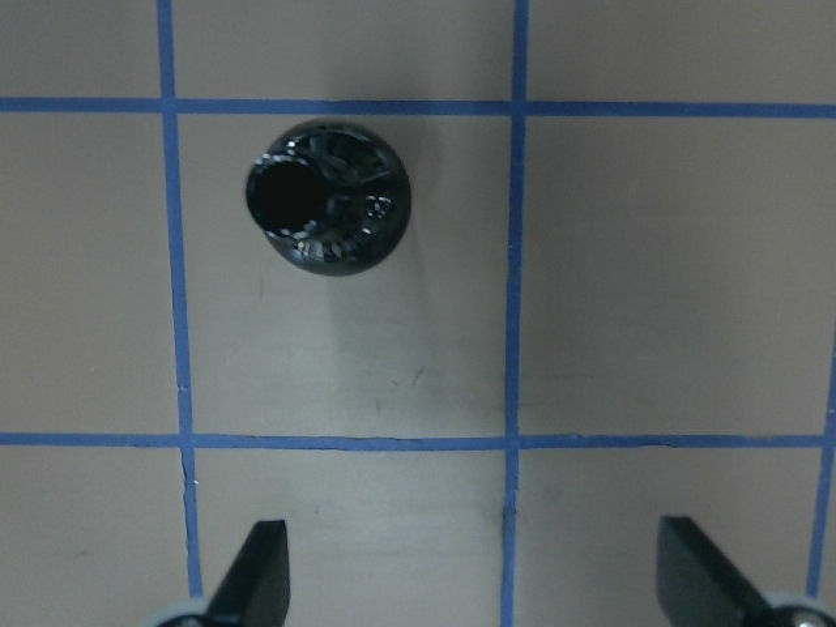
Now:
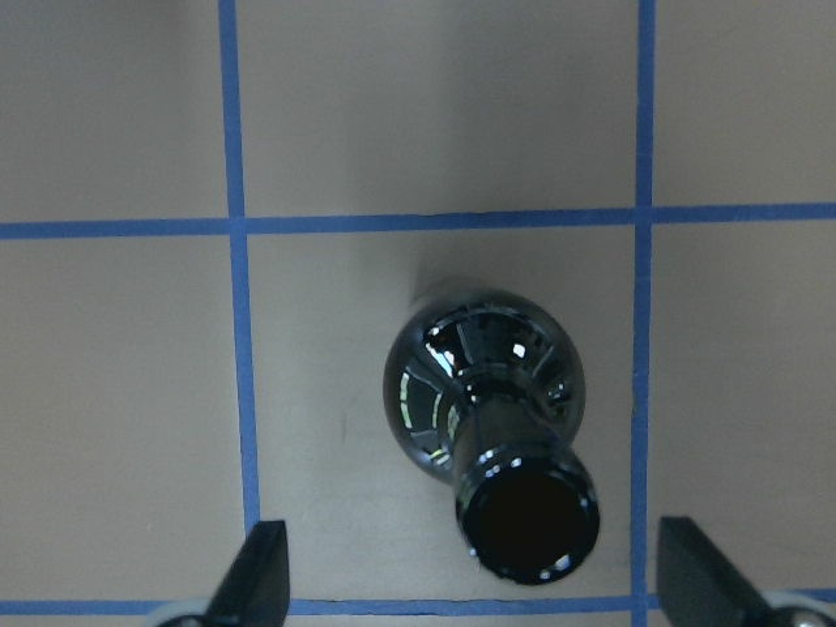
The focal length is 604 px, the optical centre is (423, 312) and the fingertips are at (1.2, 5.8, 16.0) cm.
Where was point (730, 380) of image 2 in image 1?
[591, 254]
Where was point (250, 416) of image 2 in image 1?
[180, 272]
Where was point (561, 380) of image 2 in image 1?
[387, 193]
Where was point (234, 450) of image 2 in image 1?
[167, 301]
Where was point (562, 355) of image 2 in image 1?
[396, 182]
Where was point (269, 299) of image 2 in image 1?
[197, 171]
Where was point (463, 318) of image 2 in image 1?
[318, 134]
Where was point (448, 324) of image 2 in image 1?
[303, 138]
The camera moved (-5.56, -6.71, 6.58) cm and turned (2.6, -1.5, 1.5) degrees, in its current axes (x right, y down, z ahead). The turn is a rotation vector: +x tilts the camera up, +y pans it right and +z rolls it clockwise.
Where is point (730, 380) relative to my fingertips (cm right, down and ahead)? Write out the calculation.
Same point in image 1: (591, 254)
Lens distortion: small
With the camera's turn undone = (591, 254) rotated by (-2.6, 1.5, -1.5) degrees = (606, 277)
Disparity in x = 606 − 730 = -124 px
Pixels from centre = 606 − 423 = 183 px
Depth = (focal length × move right − pixels from centre × move ahead) ÷ disparity = (604 × (-5.56) − 183 × 6.58) ÷ (-124) = (-3358.24 − 1204.14) ÷ (-124) = -4562.38 ÷ (-124) = 36.8 cm
Right of the camera = (x − centre x) × depth ÷ focal length = (730 − 423) × 36.8 ÷ 604 = 18.7 cm
Down from the camera = (y − centre y) × depth ÷ focal length = (380 − 312) × 36.8 ÷ 604 = 4.1 cm
Offset = (right, down, depth) − fingertips = (18.7, 4.1, 36.8) − (1.2, 5.8, 16.0) = (17.5, -1.7, 20.8) cm
If I closed now, would that point be between the fingertips? no
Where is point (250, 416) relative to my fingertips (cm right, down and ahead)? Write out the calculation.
Same point in image 1: (180, 272)
Lens distortion: small
With the camera's turn undone = (180, 272) rotated by (-2.6, 1.5, -1.5) degrees = (198, 306)
Disparity in y = 306 − 416 = -110 px
Pixels from centre = 306 − 312 = -6 px
Depth = (focal length × move down − pixels from centre × move ahead) ÷ disparity = (604 × (-6.71) − (-6) × 6.58) ÷ (-110) = (-4052.84 − (-39.48)) ÷ (-110) = -4013.36 ÷ (-110) = 36.5 cm
Right of the camera = (x − centre x) × depth ÷ focal length = (250 − 423) × 36.5 ÷ 604 = -10.5 cm
Down from the camera = (y − centre y) × depth ÷ focal length = (416 − 312) × 36.5 ÷ 604 = 6.3 cm
Offset = (right, down, depth) − fingertips = (-10.5, 6.3, 36.5) − (1.2, 5.8, 16.0) = (-11.7, 0.5, 20.5) cm
If I closed now, would that point be between the fingertips? no
